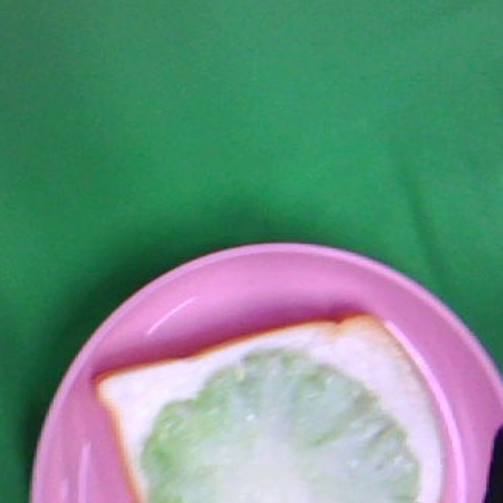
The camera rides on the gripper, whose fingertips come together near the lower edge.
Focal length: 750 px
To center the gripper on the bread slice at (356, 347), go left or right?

Should be right.

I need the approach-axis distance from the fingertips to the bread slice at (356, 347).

The bread slice at (356, 347): 18.3 cm.

